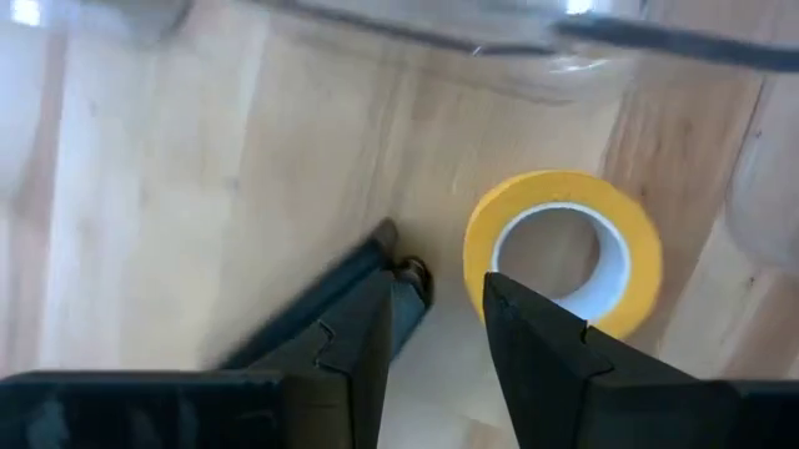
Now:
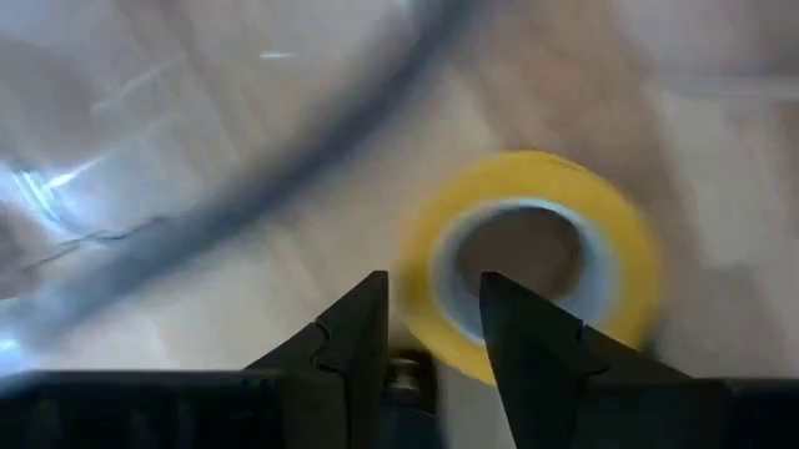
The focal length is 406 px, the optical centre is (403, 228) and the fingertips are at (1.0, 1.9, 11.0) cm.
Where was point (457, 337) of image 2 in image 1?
[485, 264]
